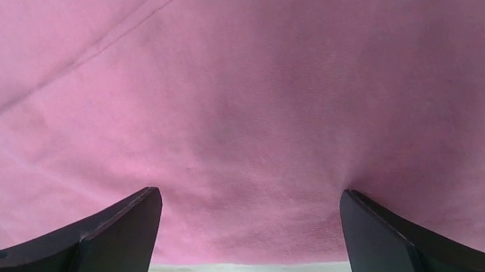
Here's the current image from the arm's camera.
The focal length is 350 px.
the cloth seen at (255,79) fingertip range (centimeters): 5.0
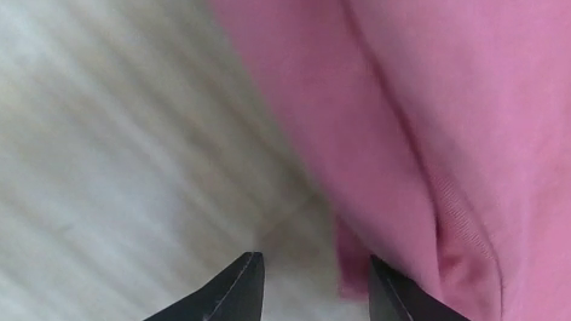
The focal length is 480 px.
the cloth seen at (486,86) fingertip range (centimeters): 7.6
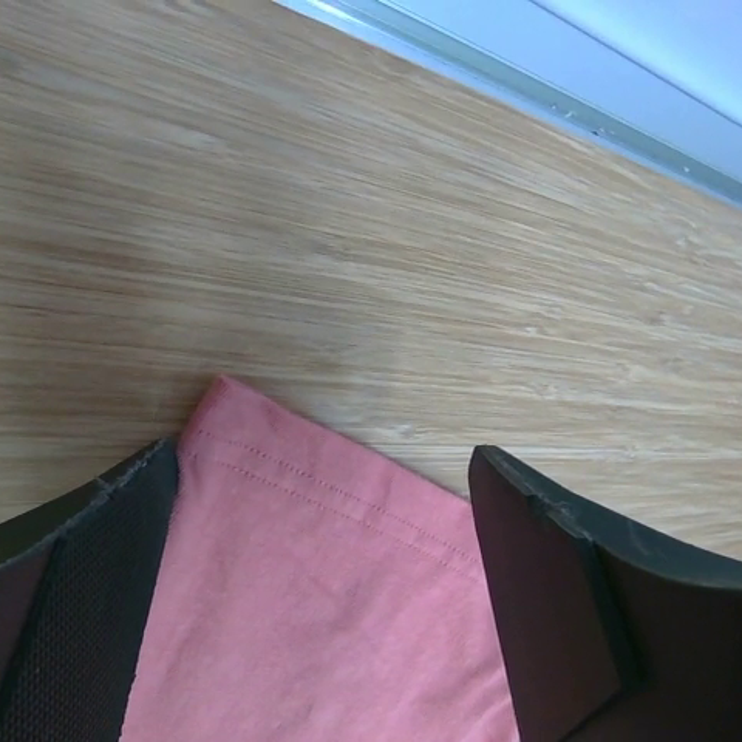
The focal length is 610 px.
the cloth seen at (323,611) fingertip range (centimeters): 6.8
